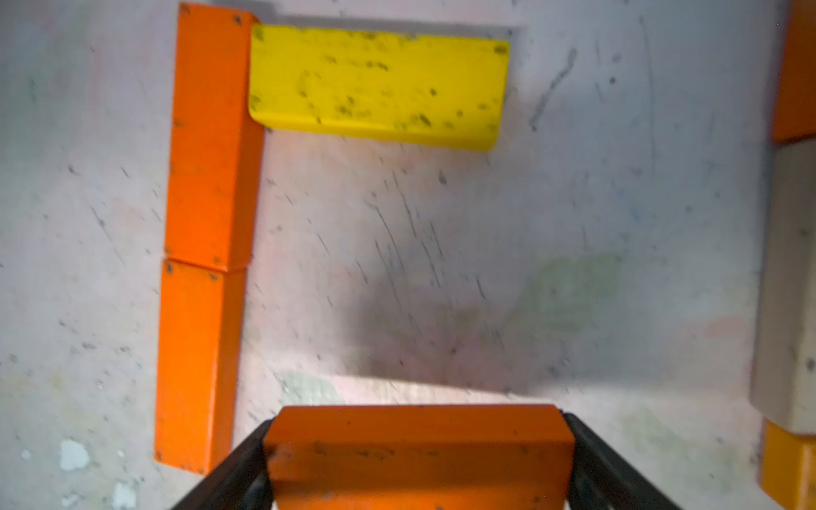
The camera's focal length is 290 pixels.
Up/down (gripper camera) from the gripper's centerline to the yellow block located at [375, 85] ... up
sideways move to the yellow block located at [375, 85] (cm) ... left: 1.4
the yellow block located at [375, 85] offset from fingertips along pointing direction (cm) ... 5.2
